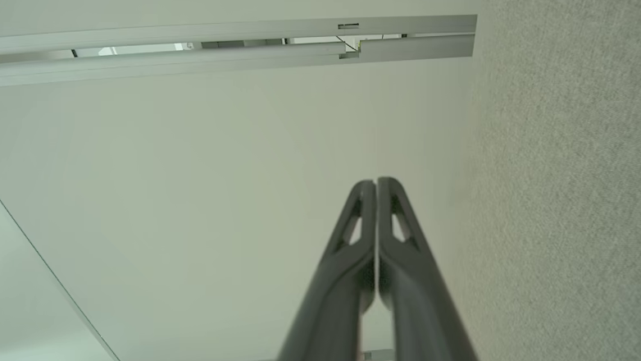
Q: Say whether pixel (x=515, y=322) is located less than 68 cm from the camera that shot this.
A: Yes.
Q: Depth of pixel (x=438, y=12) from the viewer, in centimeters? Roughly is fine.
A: Approx. 65 cm.
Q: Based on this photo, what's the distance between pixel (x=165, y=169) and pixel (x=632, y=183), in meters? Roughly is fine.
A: Approx. 0.85 m.
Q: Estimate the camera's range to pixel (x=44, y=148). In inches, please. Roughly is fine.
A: Approx. 34 in.
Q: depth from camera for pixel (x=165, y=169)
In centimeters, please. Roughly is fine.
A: Approx. 88 cm.
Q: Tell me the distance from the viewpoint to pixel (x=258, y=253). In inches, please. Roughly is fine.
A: Approx. 41 in.
